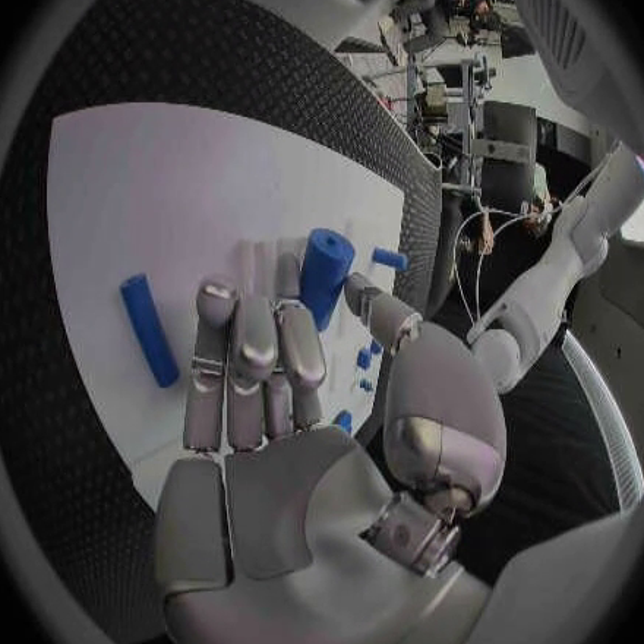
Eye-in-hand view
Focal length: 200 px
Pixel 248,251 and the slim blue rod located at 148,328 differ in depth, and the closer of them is the slim blue rod located at 148,328.
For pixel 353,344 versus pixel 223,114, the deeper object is pixel 353,344.
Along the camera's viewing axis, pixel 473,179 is 0.835 meters out.
